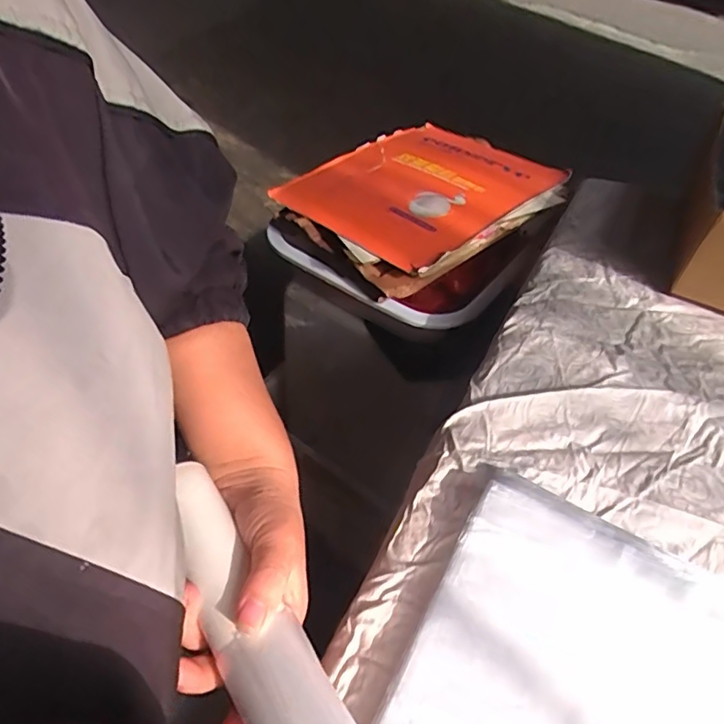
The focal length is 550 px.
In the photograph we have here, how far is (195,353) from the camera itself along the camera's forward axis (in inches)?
13.56

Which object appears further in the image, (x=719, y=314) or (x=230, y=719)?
(x=719, y=314)

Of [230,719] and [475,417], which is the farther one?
[475,417]

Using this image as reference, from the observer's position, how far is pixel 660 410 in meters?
0.422

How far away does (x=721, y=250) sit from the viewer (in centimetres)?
50.0

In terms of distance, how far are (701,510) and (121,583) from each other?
1.158ft

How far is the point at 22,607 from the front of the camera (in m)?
0.179

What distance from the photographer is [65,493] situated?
194 millimetres

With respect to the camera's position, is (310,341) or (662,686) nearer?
(662,686)

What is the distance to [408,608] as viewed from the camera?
31.6 cm

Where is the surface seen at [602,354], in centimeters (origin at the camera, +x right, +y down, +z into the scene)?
(20.2, -0.6, 46.4)

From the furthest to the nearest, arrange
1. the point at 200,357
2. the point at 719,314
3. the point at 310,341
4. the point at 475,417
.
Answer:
1. the point at 310,341
2. the point at 719,314
3. the point at 475,417
4. the point at 200,357

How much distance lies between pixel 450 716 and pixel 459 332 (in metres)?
0.393

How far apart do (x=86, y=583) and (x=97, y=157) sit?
0.167 meters

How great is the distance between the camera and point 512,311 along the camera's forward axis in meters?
0.518

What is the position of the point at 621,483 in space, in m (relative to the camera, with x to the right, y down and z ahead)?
(0.176, 0.082, 0.373)

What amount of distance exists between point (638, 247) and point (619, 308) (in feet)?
0.507

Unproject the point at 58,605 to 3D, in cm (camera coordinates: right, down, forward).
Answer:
(-10.3, 8.2, 18.7)

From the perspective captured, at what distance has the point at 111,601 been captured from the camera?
20.2 centimetres

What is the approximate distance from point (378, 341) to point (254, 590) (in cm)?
43.9

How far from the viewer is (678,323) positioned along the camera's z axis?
0.496m

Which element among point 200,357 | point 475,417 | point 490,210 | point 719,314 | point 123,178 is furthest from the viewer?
point 490,210

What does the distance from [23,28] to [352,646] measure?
1.038ft
